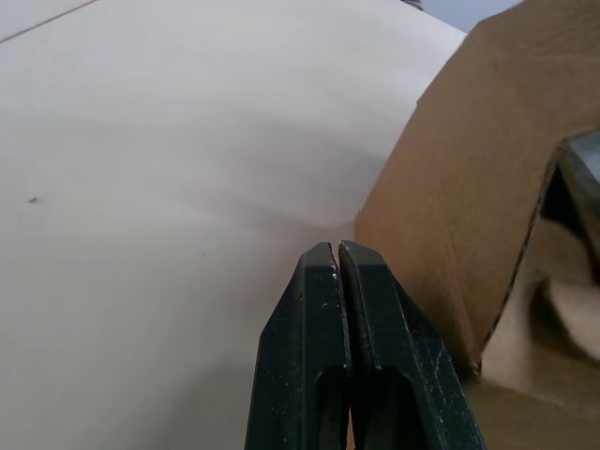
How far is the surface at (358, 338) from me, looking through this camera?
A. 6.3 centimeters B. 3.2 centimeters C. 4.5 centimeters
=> A.
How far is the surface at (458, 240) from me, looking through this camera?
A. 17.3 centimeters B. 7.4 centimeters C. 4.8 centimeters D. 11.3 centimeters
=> B.
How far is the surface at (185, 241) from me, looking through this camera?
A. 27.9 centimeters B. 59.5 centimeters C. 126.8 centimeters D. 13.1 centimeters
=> D.
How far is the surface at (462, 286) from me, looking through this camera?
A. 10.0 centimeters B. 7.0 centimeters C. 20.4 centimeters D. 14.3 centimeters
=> B.
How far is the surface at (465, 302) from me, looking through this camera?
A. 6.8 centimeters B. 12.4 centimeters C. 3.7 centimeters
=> A.
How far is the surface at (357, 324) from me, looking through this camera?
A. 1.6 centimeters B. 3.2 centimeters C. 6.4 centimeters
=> C.
